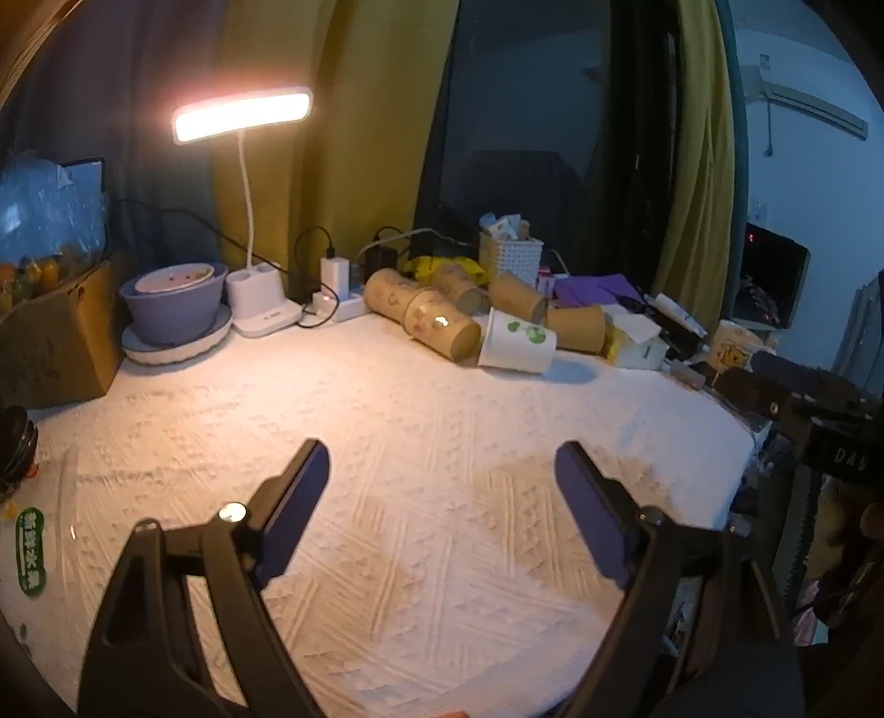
the white paper cup near x=520, y=345 or the white basket in front - the white paper cup
camera range to the purple cloth - 62.8 centimeters
the white paper cup near x=520, y=345 width - 5.8 centimeters
